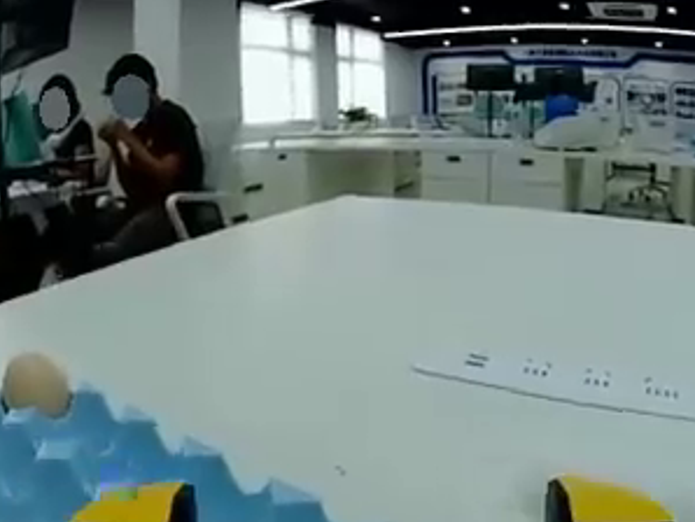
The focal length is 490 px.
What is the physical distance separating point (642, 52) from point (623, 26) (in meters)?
0.396

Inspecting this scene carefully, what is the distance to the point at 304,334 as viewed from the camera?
0.388 m

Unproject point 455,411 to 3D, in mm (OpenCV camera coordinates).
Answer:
(62, 87, 271)

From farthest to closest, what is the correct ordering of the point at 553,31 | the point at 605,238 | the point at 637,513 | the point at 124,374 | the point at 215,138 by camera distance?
the point at 553,31, the point at 215,138, the point at 605,238, the point at 124,374, the point at 637,513

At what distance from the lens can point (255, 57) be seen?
5614 mm

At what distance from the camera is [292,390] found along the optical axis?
30.4cm

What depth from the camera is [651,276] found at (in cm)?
46.8

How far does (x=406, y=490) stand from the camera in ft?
0.689

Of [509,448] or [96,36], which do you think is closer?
[509,448]

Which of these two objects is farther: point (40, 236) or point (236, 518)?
point (40, 236)

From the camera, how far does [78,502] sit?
14.9 centimetres

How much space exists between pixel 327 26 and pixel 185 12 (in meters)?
2.558

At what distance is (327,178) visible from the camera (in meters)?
3.240

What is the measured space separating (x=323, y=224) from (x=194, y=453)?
601 mm

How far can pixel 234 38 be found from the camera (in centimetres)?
423.9

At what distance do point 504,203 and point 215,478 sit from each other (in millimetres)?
2455

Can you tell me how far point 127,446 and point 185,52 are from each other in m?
4.218

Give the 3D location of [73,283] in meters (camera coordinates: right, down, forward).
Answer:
(-0.338, 0.028, 0.540)

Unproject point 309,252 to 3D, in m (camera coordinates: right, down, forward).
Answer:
(-0.049, -0.010, 0.621)

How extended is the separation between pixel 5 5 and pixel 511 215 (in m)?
1.773

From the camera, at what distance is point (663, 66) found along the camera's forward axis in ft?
15.791

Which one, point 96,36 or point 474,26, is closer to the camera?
point 96,36

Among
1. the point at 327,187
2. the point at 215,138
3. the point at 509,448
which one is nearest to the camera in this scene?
the point at 509,448
